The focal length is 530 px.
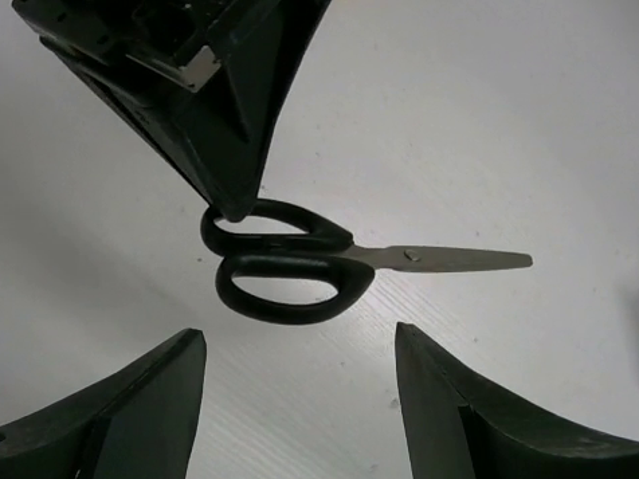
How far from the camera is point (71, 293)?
0.311 m

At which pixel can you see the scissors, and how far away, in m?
(356,258), 0.210 m

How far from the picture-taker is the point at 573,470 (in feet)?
0.146

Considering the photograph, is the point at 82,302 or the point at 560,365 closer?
the point at 82,302

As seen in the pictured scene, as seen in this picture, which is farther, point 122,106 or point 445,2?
point 445,2

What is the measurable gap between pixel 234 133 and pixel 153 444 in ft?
0.347

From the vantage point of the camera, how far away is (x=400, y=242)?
1.289 feet

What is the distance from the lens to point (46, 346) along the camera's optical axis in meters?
0.301

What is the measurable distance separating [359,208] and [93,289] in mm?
186

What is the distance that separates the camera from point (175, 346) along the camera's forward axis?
12.5 centimetres

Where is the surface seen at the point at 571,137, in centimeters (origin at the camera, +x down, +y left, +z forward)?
(-8.9, -22.1, 46.9)

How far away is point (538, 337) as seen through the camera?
422 millimetres

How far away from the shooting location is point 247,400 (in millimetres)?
335

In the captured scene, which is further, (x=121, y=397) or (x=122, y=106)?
(x=122, y=106)

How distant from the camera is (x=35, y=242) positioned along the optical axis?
12.17 inches

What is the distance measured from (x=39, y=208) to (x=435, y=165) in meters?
0.278

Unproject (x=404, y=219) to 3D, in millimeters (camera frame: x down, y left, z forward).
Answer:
(-15, -63, 398)

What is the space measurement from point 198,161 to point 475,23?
1.212 ft
